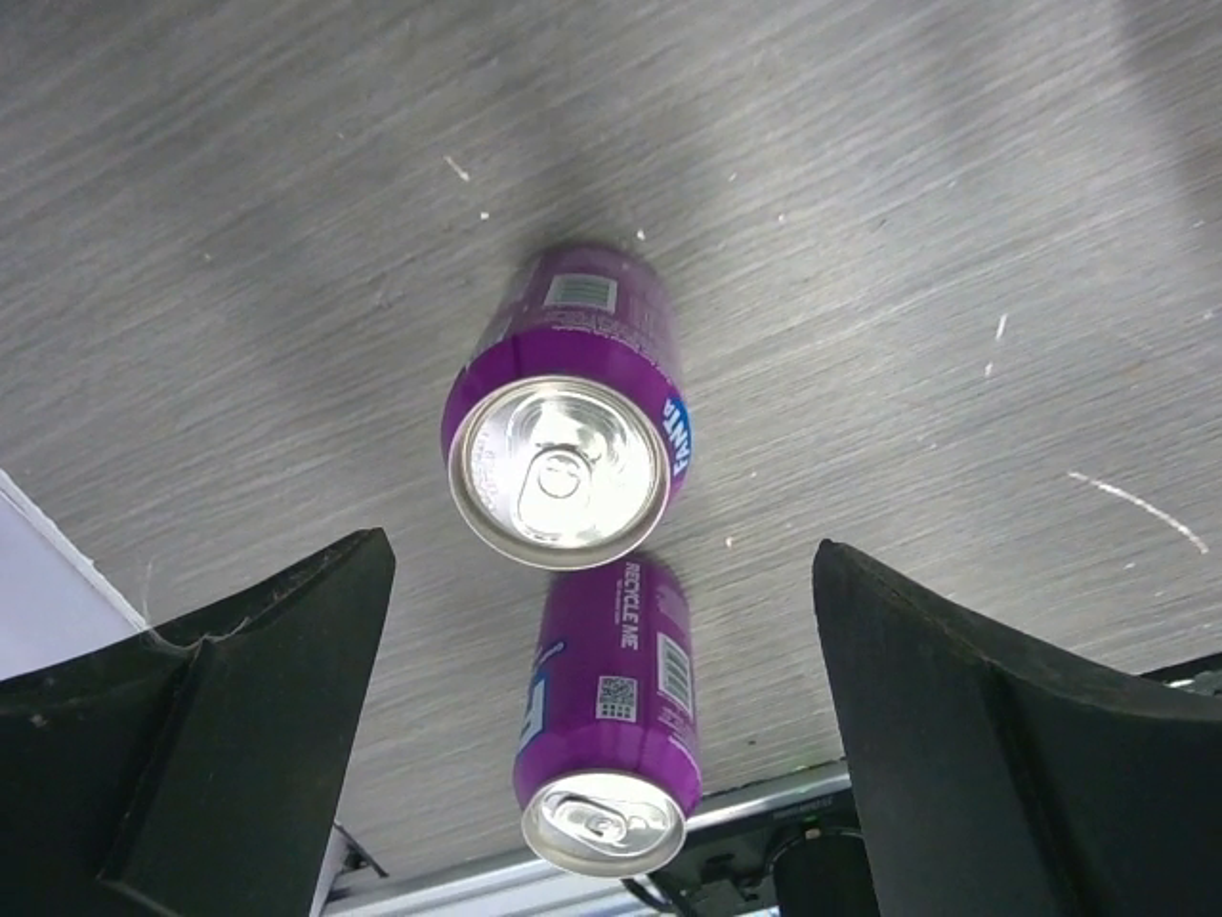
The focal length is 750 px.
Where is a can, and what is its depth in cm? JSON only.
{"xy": [608, 746], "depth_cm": 23.6}
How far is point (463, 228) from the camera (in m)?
0.266
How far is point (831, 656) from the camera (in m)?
0.136
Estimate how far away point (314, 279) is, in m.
0.277
